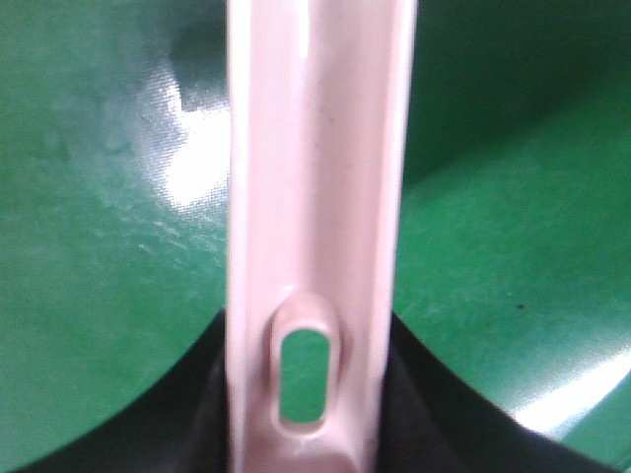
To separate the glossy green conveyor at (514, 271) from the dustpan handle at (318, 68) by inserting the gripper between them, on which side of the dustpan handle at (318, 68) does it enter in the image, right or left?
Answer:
Right.
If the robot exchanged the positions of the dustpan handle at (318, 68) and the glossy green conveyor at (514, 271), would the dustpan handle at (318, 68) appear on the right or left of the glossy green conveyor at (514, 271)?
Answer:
Right.
